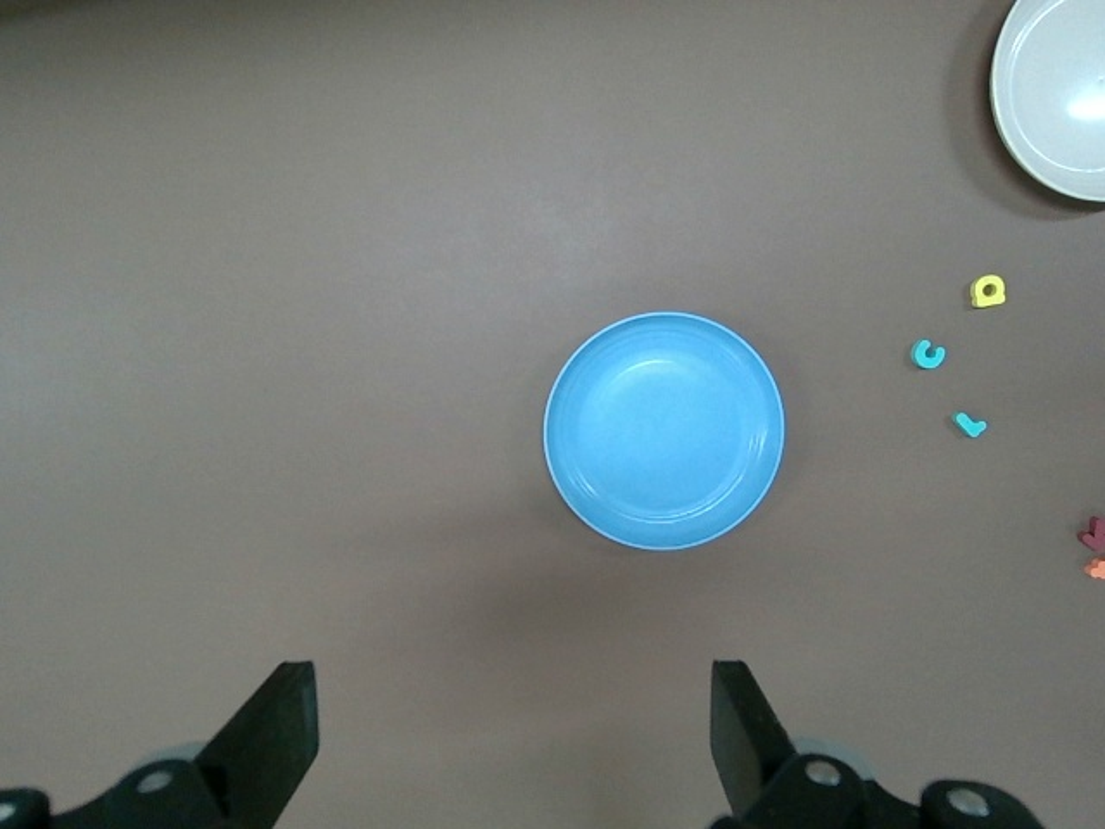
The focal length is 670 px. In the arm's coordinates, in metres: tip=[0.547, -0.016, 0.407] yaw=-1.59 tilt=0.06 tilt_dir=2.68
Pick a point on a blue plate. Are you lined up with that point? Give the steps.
Blue plate: at (665, 405)
Going straight down, the gripper lands at: (558, 427)
Gap right in the image ≈ 0.090 m
Gap up in the image ≈ 0.017 m
Image right, in the arm's axes = (cos(yaw), sin(yaw)) = (cos(-1.59), sin(-1.59)) = (-0.019, -1.000)
Image up, in the arm's axes = (-sin(yaw), cos(yaw)) = (1.000, -0.019)
Move = gap right * image right + gap up * image up = 0.090 * (-0.019, -1.000) + 0.017 * (1.000, -0.019) = (0.015, -0.090) m
Target = tip + move = (0.547, -0.016) + (0.015, -0.090) = (0.562, -0.106) m
Length of the move = sqrt(0.015^2 + (-0.090)^2) = 0.091 m
Lined up (within 0.02 m)? 0.091 >= 0.02, so no
